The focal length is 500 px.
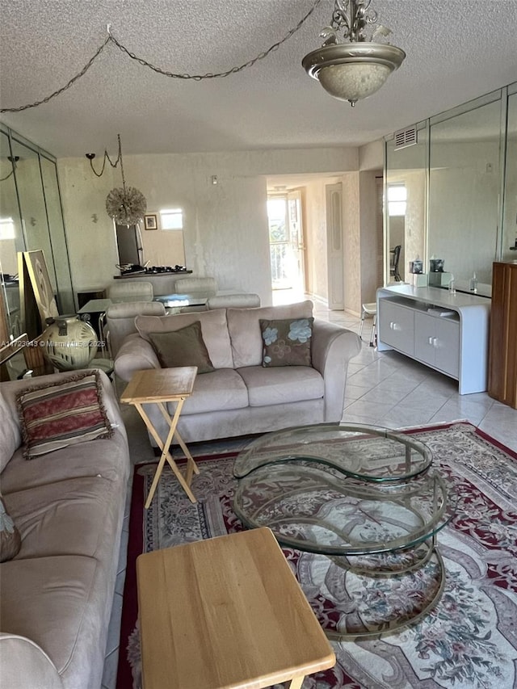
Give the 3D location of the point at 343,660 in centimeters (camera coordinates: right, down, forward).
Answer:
(30, 111, 175)

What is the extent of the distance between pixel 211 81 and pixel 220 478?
2.81 m

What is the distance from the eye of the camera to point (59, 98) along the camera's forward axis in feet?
12.7

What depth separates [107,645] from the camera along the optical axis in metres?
1.87

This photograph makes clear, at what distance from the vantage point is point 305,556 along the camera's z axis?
234cm

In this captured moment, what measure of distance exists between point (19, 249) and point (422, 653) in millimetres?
4530

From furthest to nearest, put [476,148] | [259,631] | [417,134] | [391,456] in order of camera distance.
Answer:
[417,134] > [476,148] > [391,456] > [259,631]

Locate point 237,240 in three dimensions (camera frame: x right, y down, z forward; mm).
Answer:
(-322, -1570, 7520)

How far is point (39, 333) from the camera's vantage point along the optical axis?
476cm

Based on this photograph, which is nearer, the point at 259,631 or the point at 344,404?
the point at 259,631

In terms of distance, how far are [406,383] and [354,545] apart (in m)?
3.06

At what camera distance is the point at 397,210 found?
643 cm

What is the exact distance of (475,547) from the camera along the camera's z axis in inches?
90.2

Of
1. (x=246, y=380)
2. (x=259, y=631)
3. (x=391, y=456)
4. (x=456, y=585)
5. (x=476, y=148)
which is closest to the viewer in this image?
(x=259, y=631)

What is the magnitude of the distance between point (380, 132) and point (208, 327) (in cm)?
385

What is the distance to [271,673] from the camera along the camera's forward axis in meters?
1.04

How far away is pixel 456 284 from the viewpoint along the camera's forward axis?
17.4ft

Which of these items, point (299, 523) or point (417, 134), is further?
point (417, 134)

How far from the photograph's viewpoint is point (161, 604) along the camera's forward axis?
4.11 ft

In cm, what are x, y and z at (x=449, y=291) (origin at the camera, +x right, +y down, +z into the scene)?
(198, -54, 517)

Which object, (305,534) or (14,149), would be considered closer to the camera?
(305,534)

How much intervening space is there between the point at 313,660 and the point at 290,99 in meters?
4.25

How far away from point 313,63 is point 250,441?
7.88 feet
